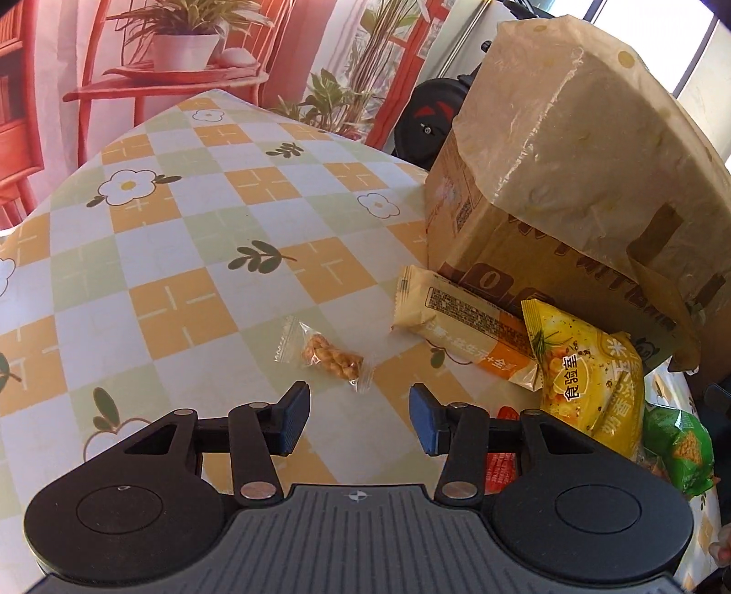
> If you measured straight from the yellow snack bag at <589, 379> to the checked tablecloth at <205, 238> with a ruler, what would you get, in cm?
27.7 cm
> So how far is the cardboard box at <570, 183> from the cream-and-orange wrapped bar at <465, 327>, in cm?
11.6 cm
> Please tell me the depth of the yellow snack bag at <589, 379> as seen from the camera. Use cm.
17.8 cm
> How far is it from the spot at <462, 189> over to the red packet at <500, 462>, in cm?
19.9 cm
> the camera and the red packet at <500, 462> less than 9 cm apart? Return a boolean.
false
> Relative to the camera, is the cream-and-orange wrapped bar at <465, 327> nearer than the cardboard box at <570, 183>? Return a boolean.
false
